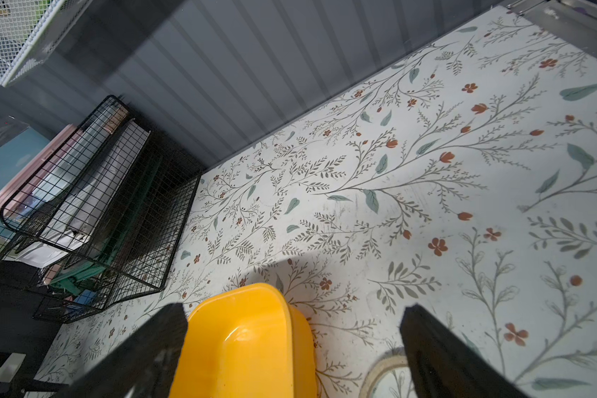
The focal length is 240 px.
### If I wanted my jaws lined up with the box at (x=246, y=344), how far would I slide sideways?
Left: 0.062 m.

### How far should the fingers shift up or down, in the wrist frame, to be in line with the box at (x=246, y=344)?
Down: 0.210 m.

